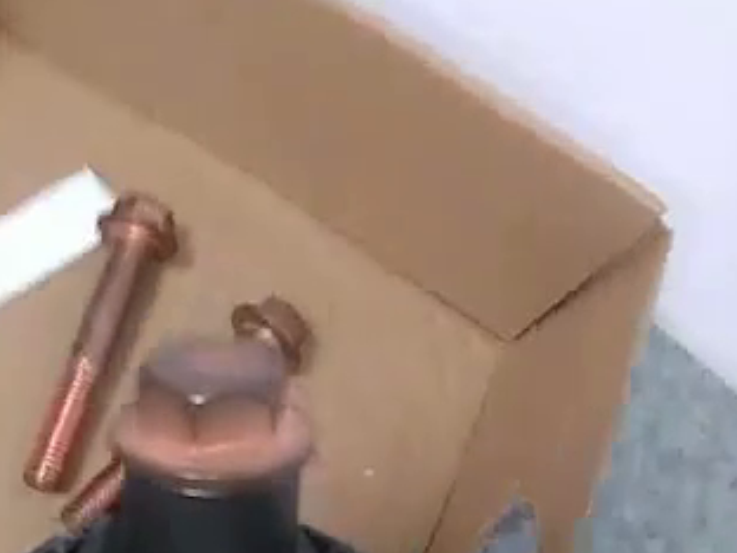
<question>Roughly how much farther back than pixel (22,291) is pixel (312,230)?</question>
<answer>4.5 centimeters</answer>
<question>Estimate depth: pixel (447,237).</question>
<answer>27.9 centimeters</answer>
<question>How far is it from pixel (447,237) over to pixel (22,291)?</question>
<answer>10.8 centimeters</answer>
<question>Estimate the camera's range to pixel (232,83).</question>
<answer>26.6 centimeters</answer>
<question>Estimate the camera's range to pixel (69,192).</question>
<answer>26.5 centimeters</answer>
